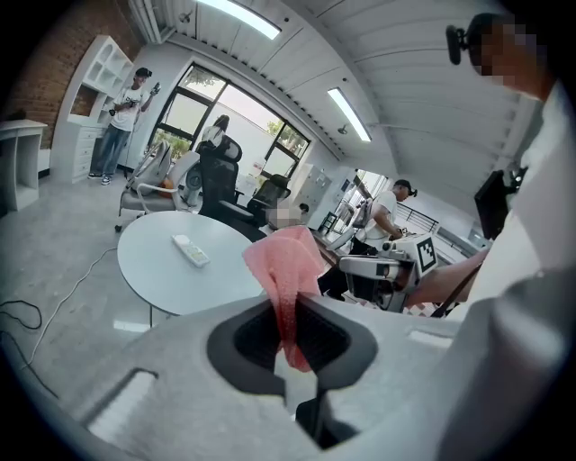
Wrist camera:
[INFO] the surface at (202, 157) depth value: 32.0 in
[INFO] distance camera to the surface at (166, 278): 9.3 in
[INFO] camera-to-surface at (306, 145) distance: 148.2 in
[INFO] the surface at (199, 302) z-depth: 9.6 in
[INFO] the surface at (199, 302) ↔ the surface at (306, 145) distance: 176.6 in
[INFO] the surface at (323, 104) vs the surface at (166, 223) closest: the surface at (166, 223)
